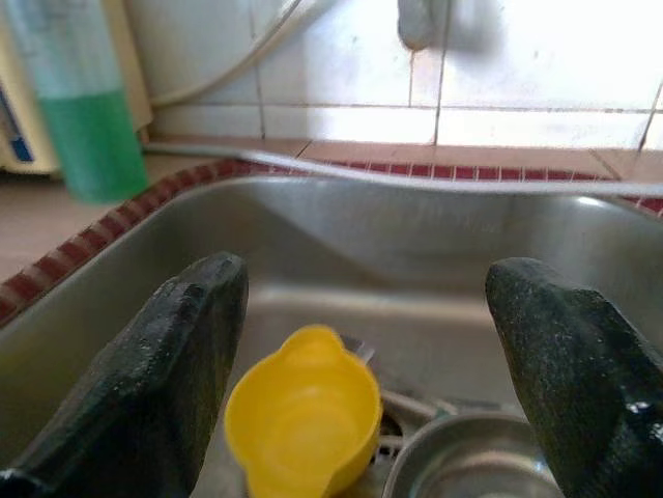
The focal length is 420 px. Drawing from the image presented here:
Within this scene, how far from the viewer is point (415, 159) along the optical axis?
1.275ft

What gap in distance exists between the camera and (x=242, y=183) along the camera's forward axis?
387 mm

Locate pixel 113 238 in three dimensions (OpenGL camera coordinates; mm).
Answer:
(-156, 3, -293)

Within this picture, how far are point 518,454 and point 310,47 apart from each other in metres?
0.387

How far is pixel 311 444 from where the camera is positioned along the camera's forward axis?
27.6 centimetres

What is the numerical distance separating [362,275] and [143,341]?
1.175 feet

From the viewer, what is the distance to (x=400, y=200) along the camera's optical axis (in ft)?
1.197

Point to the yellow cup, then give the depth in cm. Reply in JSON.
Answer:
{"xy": [304, 416], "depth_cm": 29.7}

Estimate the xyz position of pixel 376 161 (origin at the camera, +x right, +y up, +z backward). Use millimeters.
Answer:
(43, 76, -388)

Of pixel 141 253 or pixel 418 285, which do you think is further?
pixel 418 285

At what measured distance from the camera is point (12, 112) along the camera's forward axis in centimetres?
30.0

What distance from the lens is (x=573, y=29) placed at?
34.7cm

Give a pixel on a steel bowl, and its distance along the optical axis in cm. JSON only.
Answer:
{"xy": [478, 467], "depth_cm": 27.6}

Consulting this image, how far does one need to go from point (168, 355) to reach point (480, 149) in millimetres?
394

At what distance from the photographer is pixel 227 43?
41.4cm

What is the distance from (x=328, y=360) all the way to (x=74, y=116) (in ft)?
0.830

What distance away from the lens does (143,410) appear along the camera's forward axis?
0.056m

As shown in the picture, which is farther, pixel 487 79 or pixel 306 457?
pixel 487 79

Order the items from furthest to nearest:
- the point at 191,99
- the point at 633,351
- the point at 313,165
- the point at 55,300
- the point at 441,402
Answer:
the point at 191,99 > the point at 313,165 > the point at 441,402 > the point at 55,300 > the point at 633,351
